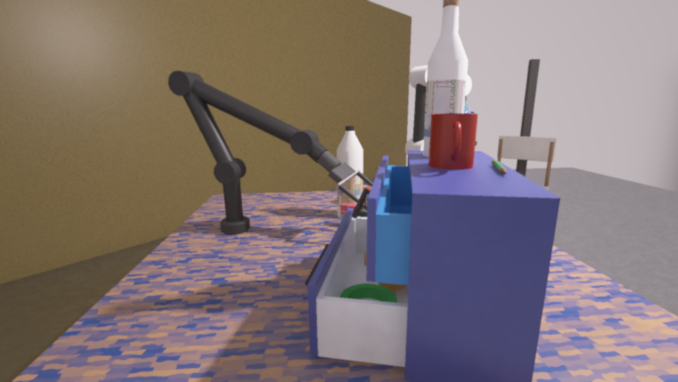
<question>Please tell me the depth of the mug at [446, 141] as seen from the camera.</question>
<answer>549 mm</answer>
<question>please estimate depth for the bottle at [446, 71]</question>
<answer>640 mm</answer>
<question>Order the point at [657, 328] and the point at [312, 313] by distance to the camera: which is closest?</question>
<answer>the point at [312, 313]</answer>
<question>What distance is the point at [250, 204] from the camera at?</question>
<answer>1345 mm</answer>
<question>What's the distance from my viewpoint to the point at [359, 349]?</question>
<answer>496 mm</answer>
<question>depth from camera for the point at [245, 205]</question>
<answer>1336 mm</answer>
<question>Compare the point at [386, 317] with the point at [461, 56]: which one is closer to the camera?</question>
<answer>the point at [386, 317]</answer>
